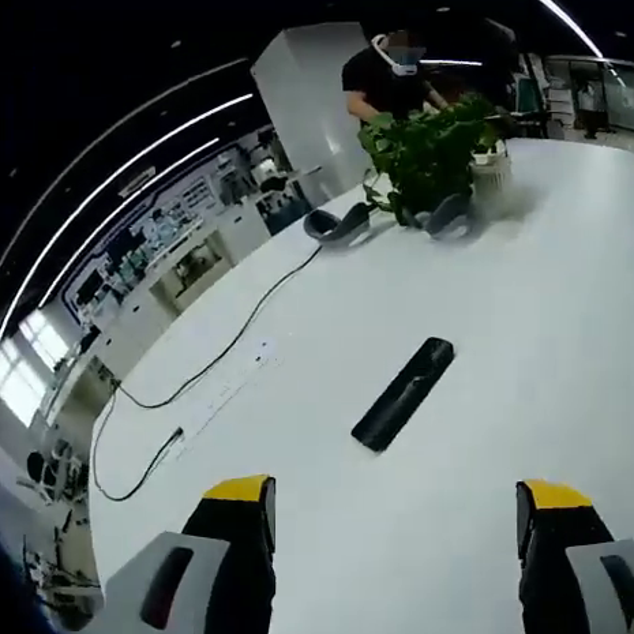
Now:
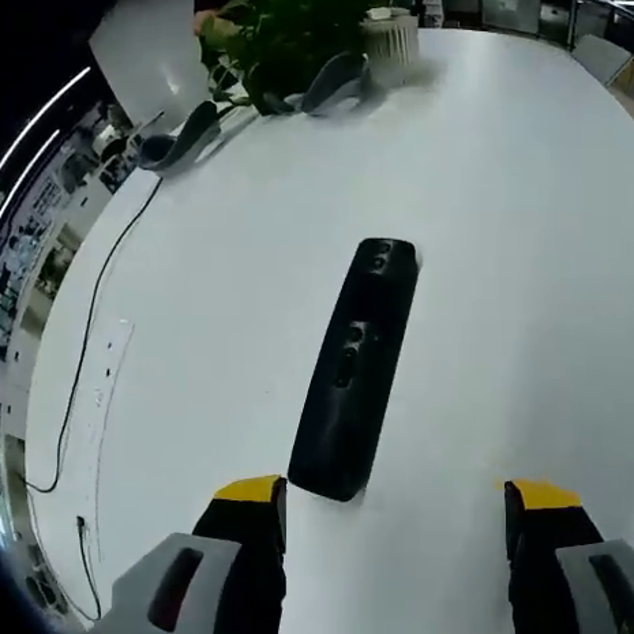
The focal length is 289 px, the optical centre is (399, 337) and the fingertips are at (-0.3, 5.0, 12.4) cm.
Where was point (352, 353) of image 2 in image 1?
[405, 389]
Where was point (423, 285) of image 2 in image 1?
[454, 367]
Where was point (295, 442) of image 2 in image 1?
[362, 420]
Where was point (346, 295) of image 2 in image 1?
[411, 363]
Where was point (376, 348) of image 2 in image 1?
[418, 391]
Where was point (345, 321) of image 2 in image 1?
[408, 375]
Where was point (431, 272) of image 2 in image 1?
[464, 361]
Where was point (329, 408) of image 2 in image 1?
[385, 410]
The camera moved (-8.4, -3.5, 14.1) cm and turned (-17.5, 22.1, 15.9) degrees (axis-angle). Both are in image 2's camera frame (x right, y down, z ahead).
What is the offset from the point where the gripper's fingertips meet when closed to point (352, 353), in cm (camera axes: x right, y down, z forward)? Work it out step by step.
Match in image 1: (405, 389)
Lens distortion: small
Corrected for the turn = (405, 389) rotated by (17.5, -22.1, -15.9) degrees = (292, 313)
Disparity in x = 292 - 352 = -60 px
Pixels from centre = 292 - 399 = -107 px
Depth = (focal length * move right - pixels from centre * move ahead) / disparity = (289 * (-8.4) - (-107) * 14.1) / (-60) = (-2427.6 - (-1508.7)) / (-60) = -918.9 / (-60) = 15.3 cm
Right of the camera = (x - centre x) * depth / focal length = (352 - 399) * 15.3 / 289 = -2.5 cm
Down from the camera = (y - centre y) * depth / focal length = (353 - 337) * 15.3 / 289 = 0.8 cm
From the fingertips = (right, down, depth) - fingertips = (-2.5, 0.8, 15.3) - (-0.3, 5.0, 12.4) = (-2.2, -4.2, 2.9) cm
Would closing now pinch that exact spot? no
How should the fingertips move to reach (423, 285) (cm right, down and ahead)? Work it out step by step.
Match in image 1: (454, 367)
Lens distortion: small
Corrected for the turn = (454, 367) rotated by (17.5, -22.1, -15.9) degrees = (335, 277)
Disparity in x = 335 - 423 = -88 px
Pixels from centre = 335 - 399 = -64 px
Depth = (focal length * move right - pixels from centre * move ahead) / disparity = (289 * (-8.4) - (-64) * 14.1) / (-88) = (-2427.6 - (-902.4)) / (-88) = -1525.2 / (-88) = 17.3 cm
Right of the camera = (x - centre x) * depth / focal length = (423 - 399) * 17.3 / 289 = 1.4 cm
Down from the camera = (y - centre y) * depth / focal length = (285 - 337) * 17.3 / 289 = -3.1 cm
From the fingertips = (right, down, depth) - fingertips = (1.4, -3.1, 17.3) - (-0.3, 5.0, 12.4) = (1.7, -8.1, 4.9) cm
Would closing now pinch that exact spot? no
